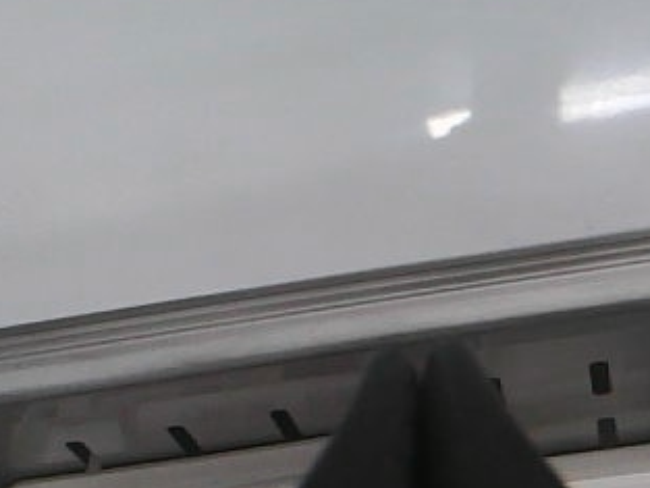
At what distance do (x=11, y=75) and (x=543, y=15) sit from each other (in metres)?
0.137

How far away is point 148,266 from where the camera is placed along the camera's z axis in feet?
0.891

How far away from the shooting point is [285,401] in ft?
1.258

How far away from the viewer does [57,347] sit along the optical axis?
0.279 m

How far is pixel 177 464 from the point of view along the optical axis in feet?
1.356

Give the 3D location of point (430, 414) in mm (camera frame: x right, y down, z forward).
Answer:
(10, 16, 97)

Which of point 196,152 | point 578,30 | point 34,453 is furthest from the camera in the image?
point 34,453

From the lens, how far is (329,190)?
259 millimetres

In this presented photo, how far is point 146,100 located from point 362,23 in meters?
0.059

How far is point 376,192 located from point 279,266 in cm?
3.2

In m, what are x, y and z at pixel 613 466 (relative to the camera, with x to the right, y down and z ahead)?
(0.113, 0.086, 0.399)

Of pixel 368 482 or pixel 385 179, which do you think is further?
pixel 385 179

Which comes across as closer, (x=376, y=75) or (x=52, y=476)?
(x=376, y=75)

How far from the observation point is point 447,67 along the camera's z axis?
247 mm

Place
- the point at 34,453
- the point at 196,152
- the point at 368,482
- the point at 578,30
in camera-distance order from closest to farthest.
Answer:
the point at 368,482
the point at 578,30
the point at 196,152
the point at 34,453

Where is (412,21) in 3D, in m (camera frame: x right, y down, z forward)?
(0.021, -0.055, 0.247)

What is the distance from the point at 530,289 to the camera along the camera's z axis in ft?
0.826

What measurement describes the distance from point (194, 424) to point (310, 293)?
5.84 inches

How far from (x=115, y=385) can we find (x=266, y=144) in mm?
75

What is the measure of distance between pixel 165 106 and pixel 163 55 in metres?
0.013

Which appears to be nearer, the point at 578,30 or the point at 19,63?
the point at 578,30

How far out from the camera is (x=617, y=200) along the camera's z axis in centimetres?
24.4

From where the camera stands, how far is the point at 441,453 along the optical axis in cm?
9.2
